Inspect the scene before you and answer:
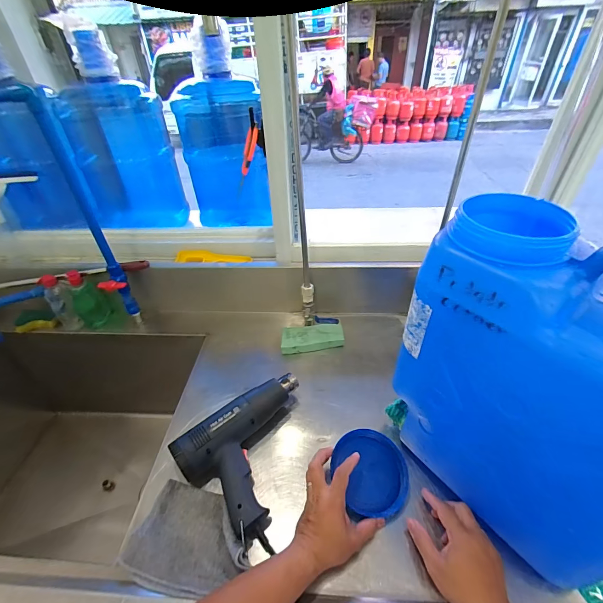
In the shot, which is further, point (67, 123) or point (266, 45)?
point (67, 123)

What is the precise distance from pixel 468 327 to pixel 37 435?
1269 mm

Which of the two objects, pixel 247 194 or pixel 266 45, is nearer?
pixel 266 45

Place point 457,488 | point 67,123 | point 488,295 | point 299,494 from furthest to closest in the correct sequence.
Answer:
point 67,123 > point 299,494 > point 457,488 > point 488,295

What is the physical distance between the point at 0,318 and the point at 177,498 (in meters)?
0.68

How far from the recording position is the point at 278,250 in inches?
31.49

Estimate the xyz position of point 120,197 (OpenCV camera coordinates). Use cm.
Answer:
(-62.8, -36.1, 109.9)

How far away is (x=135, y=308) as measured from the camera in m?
0.83

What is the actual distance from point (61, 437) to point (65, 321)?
0.51 m

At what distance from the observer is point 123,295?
31.03 inches

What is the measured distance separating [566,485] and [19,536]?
123.3cm

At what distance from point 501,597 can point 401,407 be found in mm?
253

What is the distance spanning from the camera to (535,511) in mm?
366

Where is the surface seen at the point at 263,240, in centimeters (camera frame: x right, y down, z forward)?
(-10.3, -16.7, 86.2)

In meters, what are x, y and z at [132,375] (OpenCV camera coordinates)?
(-0.698, 0.306, 1.307)

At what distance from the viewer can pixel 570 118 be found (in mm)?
590

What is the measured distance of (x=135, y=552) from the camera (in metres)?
0.45

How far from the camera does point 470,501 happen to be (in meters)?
0.47

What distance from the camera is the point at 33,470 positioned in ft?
3.19

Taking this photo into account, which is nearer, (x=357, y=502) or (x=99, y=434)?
(x=357, y=502)

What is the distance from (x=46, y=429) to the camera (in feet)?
3.37

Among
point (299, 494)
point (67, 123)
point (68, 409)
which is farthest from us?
point (68, 409)

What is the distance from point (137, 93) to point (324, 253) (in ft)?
2.19
